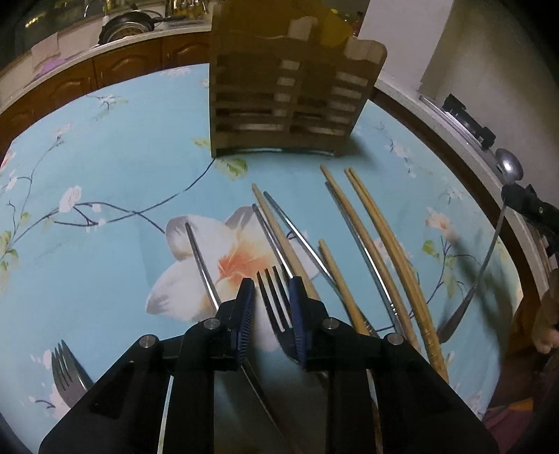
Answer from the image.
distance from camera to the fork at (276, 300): 13 centimeters
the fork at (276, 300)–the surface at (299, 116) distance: 15 centimeters
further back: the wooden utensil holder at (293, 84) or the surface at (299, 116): the surface at (299, 116)
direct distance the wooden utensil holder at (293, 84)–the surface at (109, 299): 20 centimeters
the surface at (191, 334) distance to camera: 7 centimeters
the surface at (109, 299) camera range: 10 centimeters
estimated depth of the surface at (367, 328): 12 centimeters
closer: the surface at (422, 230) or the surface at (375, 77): the surface at (375, 77)
